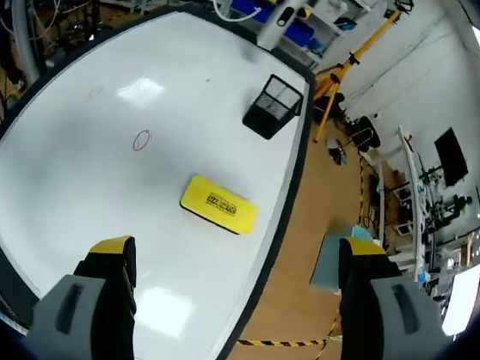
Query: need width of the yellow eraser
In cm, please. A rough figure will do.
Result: Somewhere near 5 cm.
